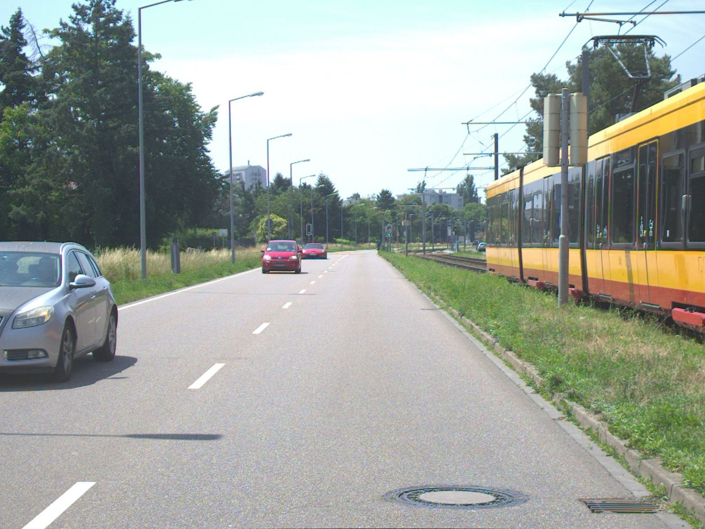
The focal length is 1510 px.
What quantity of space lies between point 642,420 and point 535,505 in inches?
100

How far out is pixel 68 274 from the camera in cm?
1825

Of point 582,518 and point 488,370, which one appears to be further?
point 488,370

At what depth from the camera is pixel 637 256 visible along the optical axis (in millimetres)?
23869

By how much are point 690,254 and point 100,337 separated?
7.74m

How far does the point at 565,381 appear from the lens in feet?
46.8

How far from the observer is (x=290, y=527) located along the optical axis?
816 cm

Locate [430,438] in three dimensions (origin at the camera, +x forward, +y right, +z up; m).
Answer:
(11.89, 0.61, -1.36)

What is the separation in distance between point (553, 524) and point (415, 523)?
757mm

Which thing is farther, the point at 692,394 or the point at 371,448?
the point at 692,394

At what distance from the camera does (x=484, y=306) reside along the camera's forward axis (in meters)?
27.8

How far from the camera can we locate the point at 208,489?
9.39 m

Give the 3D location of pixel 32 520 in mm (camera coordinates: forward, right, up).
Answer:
(8341, -1760, -1401)

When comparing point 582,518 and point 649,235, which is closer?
point 582,518

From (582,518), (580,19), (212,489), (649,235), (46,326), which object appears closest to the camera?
(582,518)

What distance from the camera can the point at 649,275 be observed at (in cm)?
2301

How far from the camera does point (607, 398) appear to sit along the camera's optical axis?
42.9 ft

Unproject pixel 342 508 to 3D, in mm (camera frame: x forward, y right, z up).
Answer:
(8708, -57, -1397)

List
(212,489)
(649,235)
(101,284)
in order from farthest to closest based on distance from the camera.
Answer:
(649,235), (101,284), (212,489)

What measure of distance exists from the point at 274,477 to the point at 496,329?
1366 centimetres

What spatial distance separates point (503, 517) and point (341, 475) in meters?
1.74

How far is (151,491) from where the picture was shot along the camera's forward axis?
938cm

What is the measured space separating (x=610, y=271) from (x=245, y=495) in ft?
59.5
